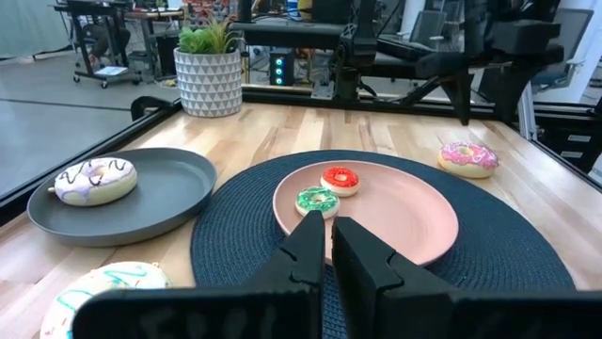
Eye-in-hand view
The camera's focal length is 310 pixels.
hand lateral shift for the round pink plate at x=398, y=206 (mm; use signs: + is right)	104
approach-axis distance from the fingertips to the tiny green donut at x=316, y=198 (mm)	228
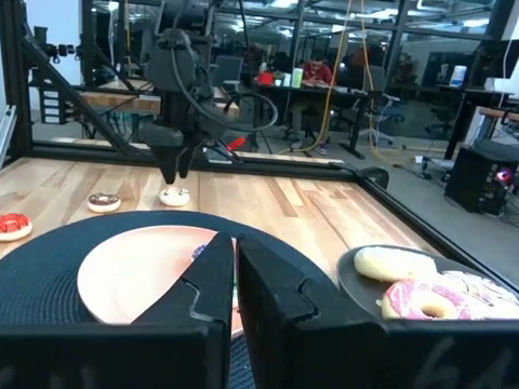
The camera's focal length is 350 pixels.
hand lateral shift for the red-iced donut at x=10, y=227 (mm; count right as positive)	-257
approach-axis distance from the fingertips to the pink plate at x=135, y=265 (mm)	249
